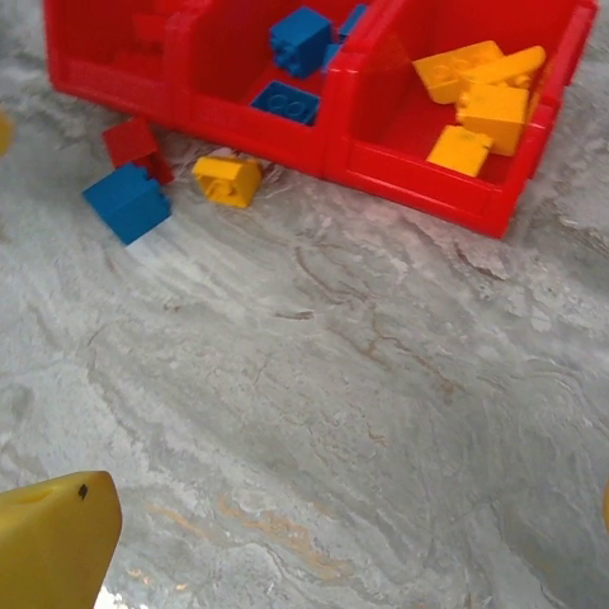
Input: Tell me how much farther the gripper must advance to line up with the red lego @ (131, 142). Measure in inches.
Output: 11.4in more.
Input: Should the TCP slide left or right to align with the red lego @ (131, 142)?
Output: Left, I think.
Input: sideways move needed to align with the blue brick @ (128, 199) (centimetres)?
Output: It's 14.9cm to the left.
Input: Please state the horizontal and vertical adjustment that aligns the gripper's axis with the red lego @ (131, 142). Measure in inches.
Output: In the end effector's frame, pointing the fingers straight at the red lego @ (131, 142) calls for a shift of 6.2in to the left and 1.1in up.
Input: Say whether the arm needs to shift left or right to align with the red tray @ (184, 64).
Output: Confirmed: left.
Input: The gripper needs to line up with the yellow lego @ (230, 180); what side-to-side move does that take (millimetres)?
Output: Close to 85mm to the left.
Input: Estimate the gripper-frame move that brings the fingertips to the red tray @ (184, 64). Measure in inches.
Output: The gripper should go 4.5in to the left, 3.1in up and 11.5in forward.
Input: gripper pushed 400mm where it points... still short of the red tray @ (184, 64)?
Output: no
